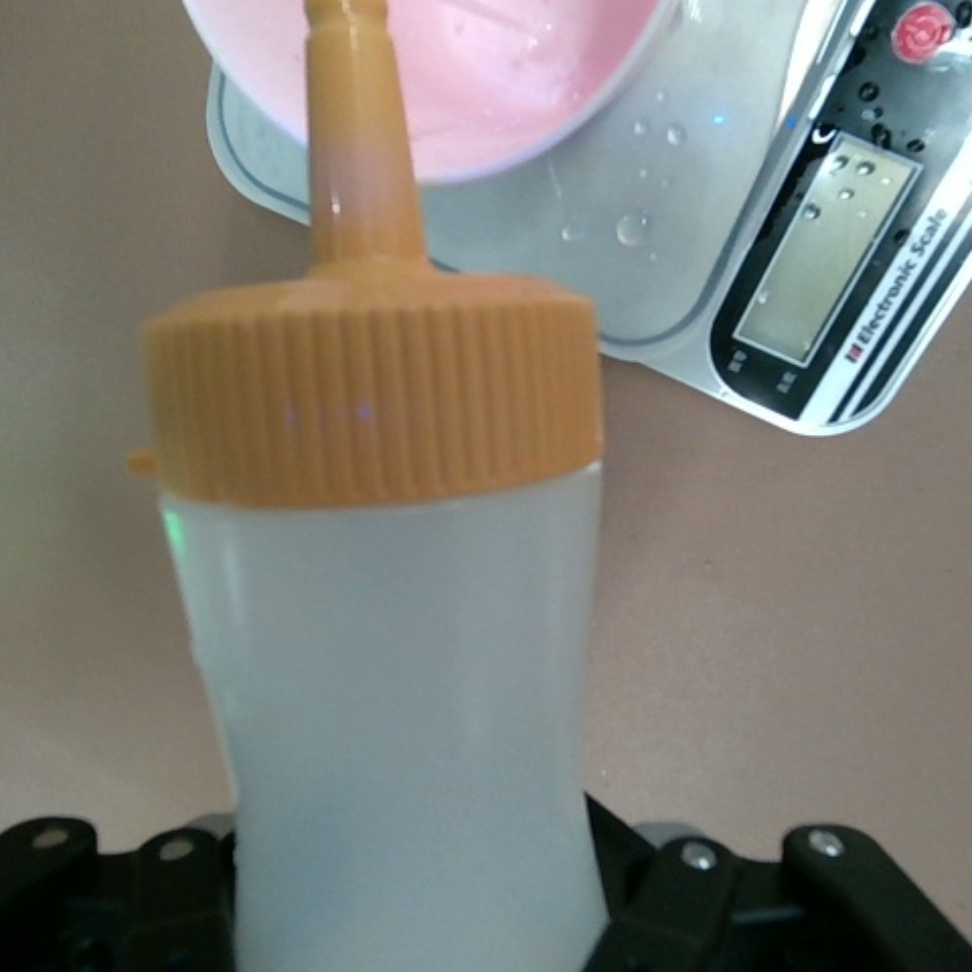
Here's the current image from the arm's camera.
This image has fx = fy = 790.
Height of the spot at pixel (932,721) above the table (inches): 0
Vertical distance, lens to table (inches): 9
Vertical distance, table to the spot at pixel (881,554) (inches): 0
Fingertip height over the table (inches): 5
